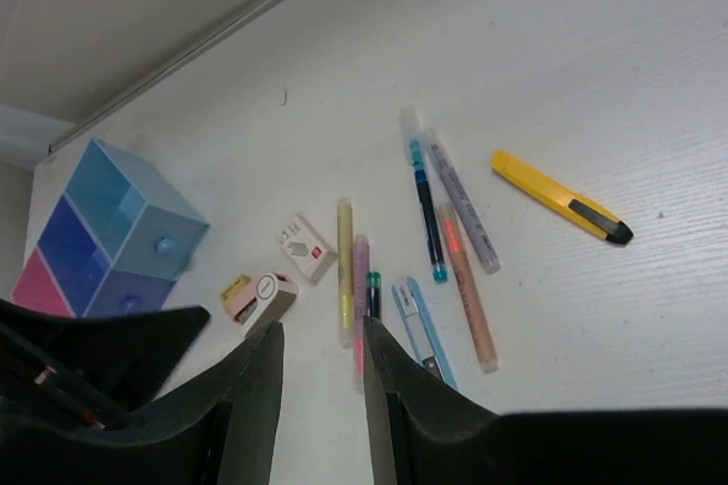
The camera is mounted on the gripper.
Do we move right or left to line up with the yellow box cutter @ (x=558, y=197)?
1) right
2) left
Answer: 1)
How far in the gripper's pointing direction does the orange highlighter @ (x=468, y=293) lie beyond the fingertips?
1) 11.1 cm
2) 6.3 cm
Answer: 1)
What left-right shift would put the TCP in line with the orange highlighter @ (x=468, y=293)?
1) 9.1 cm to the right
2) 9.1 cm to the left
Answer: 1)
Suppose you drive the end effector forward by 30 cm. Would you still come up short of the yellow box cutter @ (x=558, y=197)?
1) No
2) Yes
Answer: 1)
